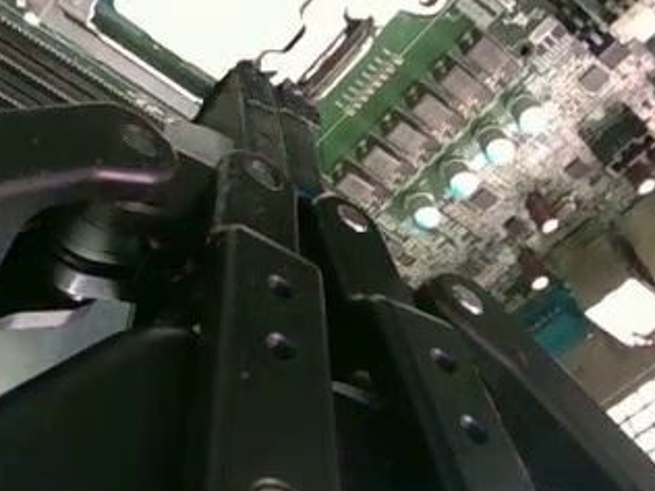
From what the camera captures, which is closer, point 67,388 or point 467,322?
point 67,388

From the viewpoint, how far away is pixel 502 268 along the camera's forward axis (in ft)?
0.896

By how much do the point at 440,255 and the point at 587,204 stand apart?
0.046 meters

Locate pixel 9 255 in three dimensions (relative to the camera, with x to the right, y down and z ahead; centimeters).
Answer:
(-4.2, 0.2, 10.4)

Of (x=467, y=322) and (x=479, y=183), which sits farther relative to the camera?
(x=479, y=183)

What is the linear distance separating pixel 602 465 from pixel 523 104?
0.477 ft

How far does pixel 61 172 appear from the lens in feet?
0.304

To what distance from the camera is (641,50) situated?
23.1 centimetres

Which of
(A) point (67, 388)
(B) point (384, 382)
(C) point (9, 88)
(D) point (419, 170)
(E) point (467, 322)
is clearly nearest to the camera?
(A) point (67, 388)

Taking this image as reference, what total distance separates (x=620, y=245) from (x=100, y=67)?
15.9 cm

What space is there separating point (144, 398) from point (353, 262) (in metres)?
0.045

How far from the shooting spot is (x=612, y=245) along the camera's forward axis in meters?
0.256

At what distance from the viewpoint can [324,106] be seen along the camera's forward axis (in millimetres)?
230

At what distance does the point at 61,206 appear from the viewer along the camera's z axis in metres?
0.100

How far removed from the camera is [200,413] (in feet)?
0.240

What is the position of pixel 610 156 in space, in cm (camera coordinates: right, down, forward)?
(7.8, -2.5, 24.2)

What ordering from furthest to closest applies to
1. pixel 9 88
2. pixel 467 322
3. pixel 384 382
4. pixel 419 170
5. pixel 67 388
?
pixel 419 170
pixel 9 88
pixel 467 322
pixel 384 382
pixel 67 388

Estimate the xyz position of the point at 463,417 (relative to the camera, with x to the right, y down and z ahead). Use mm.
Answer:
(13, 17, 89)

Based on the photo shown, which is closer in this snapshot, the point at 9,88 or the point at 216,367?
the point at 216,367

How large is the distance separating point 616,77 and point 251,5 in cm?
10.4

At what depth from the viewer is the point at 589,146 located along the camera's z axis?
0.815 ft

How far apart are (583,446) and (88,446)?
6.1 cm

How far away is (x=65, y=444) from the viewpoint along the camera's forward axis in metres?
0.067
